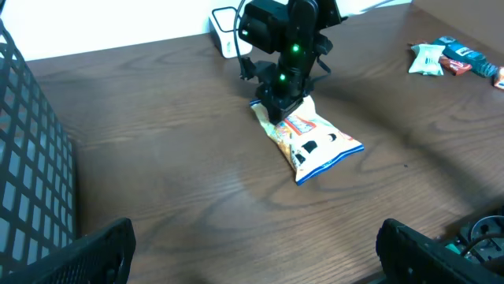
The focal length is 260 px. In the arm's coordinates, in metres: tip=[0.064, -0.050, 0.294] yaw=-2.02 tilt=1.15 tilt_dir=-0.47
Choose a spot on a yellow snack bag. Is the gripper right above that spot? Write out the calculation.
Yellow snack bag: at (313, 144)
Spot straight below the gripper: below the picture
Gap right in the picture ~ 0.126 m
Gap up in the picture ~ 0.267 m
Picture right, in the arm's axes = (cos(yaw), sin(yaw)) = (cos(-2.02), sin(-2.02)) = (-0.434, -0.901)
Picture up, in the arm's axes = (-sin(yaw), cos(yaw)) = (0.901, -0.434)
Move = gap right * picture right + gap up * picture up = 0.126 * (-0.434, -0.901) + 0.267 * (0.901, -0.434) = (0.186, -0.229) m
Goal = tip + move = (0.064, -0.050) + (0.186, -0.229) = (0.250, -0.279) m
Distance to move = sqrt(0.186**2 + (-0.229)**2) = 0.295 m
Lined up (within 0.02 m)? 0.295 >= 0.02, so no
